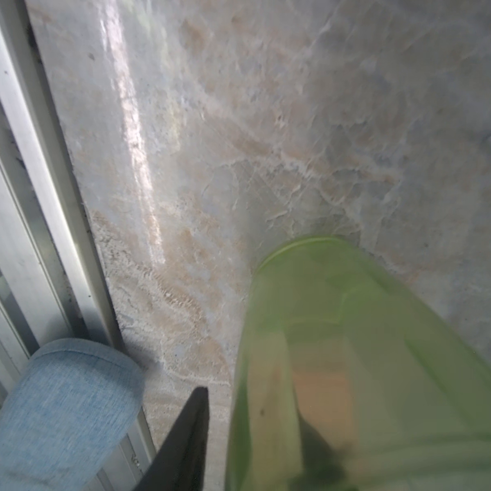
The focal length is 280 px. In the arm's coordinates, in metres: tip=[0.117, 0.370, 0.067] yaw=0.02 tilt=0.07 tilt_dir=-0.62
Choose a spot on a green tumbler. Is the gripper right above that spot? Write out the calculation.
Green tumbler: at (338, 411)
Where the gripper would land: (237, 296)
Error right in the picture ≈ 0.020 m
Error up in the picture ≈ 0.032 m (measured parallel to the ground, though from here the point appears below the landing spot)
Picture right, in the arm's axes = (cos(yaw), sin(yaw)) = (cos(0.02), sin(0.02)) = (1.000, 0.020)
Picture up, in the arm's axes = (-sin(yaw), cos(yaw)) = (-0.020, 1.000)
Move = error right × picture right + error up × picture up = 0.020 × (1.000, 0.020) + 0.032 × (-0.020, 1.000) = (0.019, 0.032) m
Goal = tip + move = (0.117, 0.370) + (0.019, 0.032) = (0.136, 0.402) m
Distance to move = √(0.019² + 0.032²) = 0.037 m
Lined up (within 0.02 m)? 0.037 ≥ 0.02, so no
